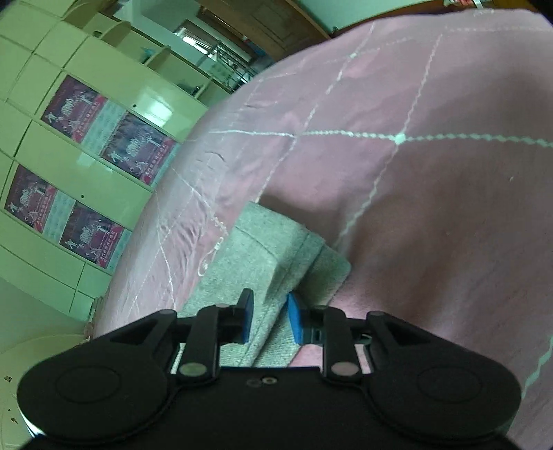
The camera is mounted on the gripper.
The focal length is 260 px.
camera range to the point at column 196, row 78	1835 millimetres
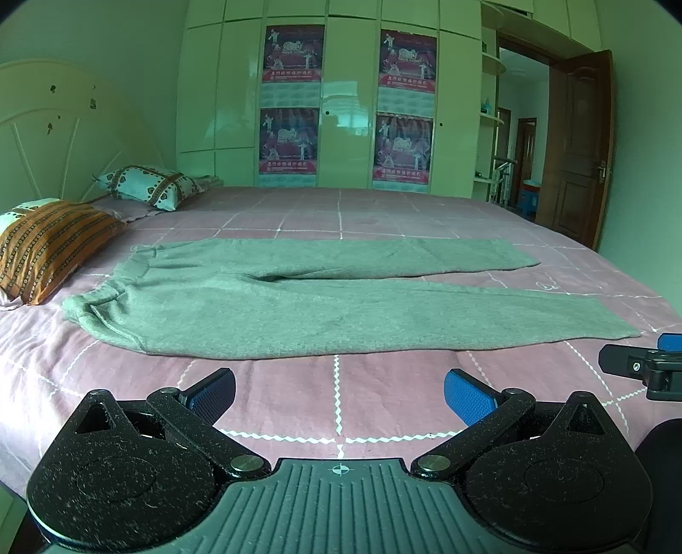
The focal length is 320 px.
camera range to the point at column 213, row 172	1869 millimetres
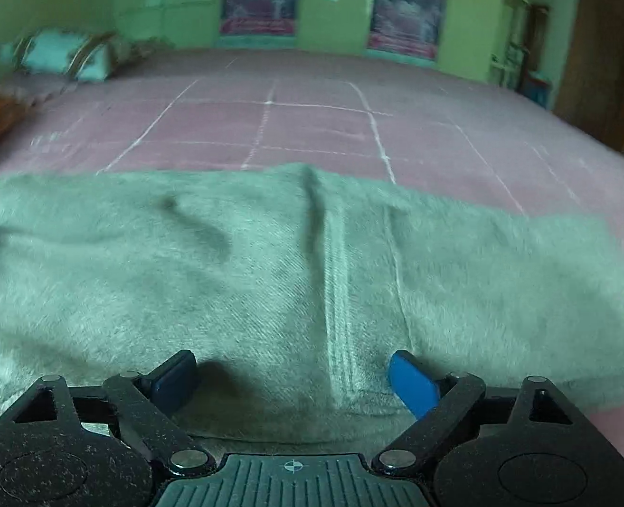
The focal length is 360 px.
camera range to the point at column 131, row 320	155 millimetres
